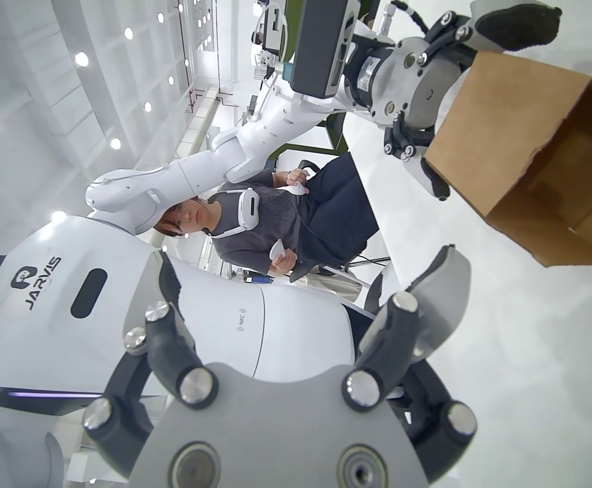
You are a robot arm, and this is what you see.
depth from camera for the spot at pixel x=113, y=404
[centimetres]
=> about 6.0 cm
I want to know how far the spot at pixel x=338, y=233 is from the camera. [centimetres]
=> about 77.7 cm
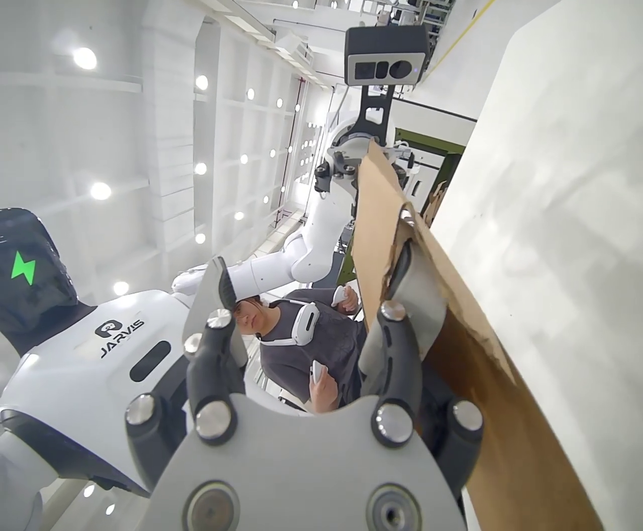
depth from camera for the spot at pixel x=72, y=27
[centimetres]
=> about 262.2 cm
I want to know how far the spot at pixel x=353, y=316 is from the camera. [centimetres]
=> about 102.4 cm
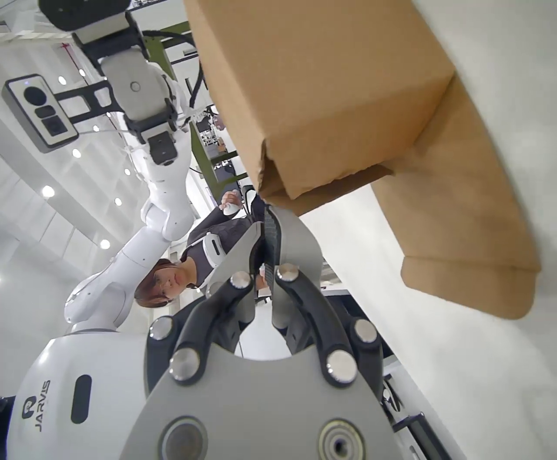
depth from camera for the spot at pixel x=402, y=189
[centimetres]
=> about 12.0 cm
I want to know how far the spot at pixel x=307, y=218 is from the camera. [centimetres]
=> about 35.0 cm
